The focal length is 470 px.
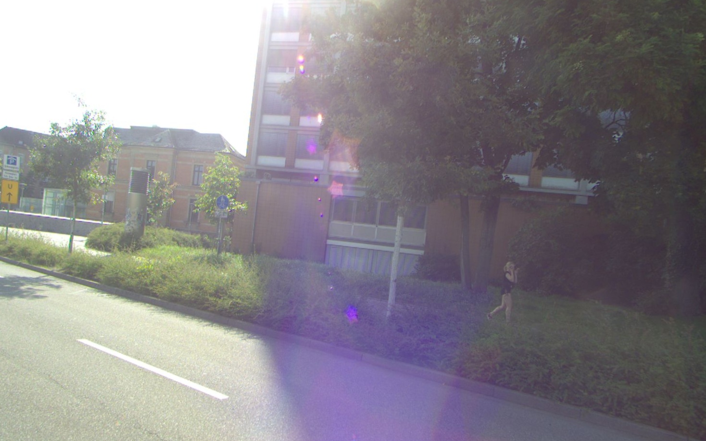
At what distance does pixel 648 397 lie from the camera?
5473mm

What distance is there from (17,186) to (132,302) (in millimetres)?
12526

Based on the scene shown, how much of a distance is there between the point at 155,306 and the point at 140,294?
890mm

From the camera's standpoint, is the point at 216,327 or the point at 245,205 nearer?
the point at 216,327

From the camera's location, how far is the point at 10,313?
7.11 meters

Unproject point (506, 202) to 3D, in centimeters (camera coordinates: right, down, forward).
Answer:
(818, -85, 2609)

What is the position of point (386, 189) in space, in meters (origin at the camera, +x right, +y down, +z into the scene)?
(0.58, -0.50, 8.27)

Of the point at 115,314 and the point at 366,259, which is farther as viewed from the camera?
the point at 366,259

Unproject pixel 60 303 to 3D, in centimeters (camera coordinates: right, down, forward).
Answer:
(-564, 153, 875)

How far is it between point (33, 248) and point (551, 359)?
1621 cm

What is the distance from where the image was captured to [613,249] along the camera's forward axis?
80.4 feet

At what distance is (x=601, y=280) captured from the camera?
24461 mm

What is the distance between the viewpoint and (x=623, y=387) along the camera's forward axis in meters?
5.65

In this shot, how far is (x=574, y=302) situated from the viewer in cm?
1964

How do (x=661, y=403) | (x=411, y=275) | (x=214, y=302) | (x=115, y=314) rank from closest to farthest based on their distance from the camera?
(x=661, y=403) → (x=115, y=314) → (x=214, y=302) → (x=411, y=275)

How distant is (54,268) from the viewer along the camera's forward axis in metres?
14.1

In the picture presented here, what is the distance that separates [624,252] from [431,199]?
2058cm

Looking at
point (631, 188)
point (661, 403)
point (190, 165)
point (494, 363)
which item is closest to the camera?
point (661, 403)

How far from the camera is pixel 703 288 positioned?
60.2 ft

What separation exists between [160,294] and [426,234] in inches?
748

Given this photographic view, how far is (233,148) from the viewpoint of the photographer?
6081 cm

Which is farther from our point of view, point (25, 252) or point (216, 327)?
point (25, 252)

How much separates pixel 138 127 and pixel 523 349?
65.5 meters
